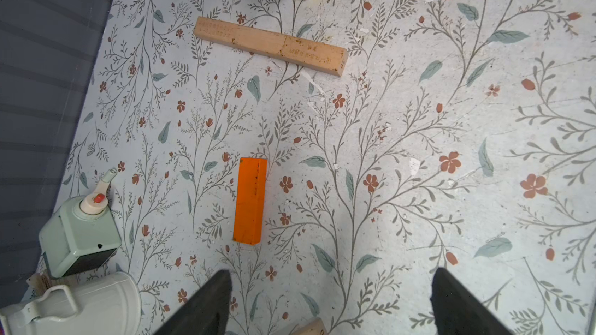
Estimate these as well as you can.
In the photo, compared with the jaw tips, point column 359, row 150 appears higher.
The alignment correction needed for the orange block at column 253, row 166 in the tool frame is 8.6 centimeters left and 5.3 centimeters down.
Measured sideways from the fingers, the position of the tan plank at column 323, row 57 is 0.6 centimeters left.
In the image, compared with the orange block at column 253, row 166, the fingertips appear lower.
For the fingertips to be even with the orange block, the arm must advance 16.6 centimeters.
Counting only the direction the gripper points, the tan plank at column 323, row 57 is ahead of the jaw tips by 20.2 centimeters.
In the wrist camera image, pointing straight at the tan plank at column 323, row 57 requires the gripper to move up.
